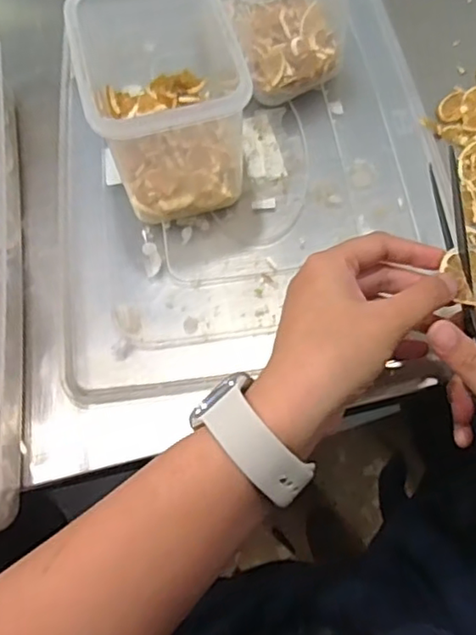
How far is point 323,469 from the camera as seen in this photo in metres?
1.10

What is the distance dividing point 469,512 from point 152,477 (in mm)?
308

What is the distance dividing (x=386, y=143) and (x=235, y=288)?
0.17m

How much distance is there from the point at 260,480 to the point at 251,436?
0.067 ft

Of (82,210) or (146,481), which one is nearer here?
(146,481)

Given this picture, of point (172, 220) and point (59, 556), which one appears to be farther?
point (172, 220)

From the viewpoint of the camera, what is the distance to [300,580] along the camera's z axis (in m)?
0.51

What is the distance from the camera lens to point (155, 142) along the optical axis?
420mm

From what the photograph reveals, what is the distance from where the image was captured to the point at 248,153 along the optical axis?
455mm

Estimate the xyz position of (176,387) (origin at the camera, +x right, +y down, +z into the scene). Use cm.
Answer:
(-3.9, 4.3, 39.9)

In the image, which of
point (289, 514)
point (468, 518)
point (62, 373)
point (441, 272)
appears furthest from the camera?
point (289, 514)

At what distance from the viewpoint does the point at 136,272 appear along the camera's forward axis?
427mm

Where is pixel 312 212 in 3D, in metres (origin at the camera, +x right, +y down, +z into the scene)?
(0.055, -0.077, 0.436)

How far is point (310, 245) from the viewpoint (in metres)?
0.43

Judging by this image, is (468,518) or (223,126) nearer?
(223,126)

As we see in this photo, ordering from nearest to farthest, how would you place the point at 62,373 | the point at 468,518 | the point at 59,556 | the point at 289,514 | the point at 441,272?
the point at 59,556 → the point at 441,272 → the point at 62,373 → the point at 468,518 → the point at 289,514

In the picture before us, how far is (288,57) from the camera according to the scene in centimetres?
44.3

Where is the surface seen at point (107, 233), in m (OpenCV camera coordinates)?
(-0.093, -0.061, 0.437)

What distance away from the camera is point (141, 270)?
428 millimetres

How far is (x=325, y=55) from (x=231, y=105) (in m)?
0.15

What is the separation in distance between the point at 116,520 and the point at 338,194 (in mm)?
264

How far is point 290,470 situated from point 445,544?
25.4 cm

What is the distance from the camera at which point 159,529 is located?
11.22 inches
